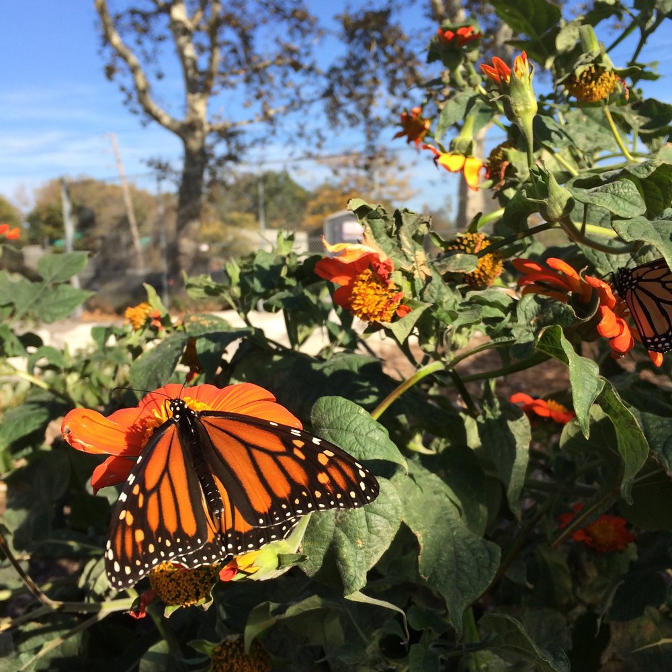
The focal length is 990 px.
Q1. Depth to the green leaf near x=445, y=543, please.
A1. Looks like 37.3 cm.

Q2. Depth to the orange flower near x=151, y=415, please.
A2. Looks like 34.4 cm.

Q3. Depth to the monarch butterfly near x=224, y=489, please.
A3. Looks like 34.0 cm.

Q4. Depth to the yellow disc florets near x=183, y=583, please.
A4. Looks like 34.4 cm.

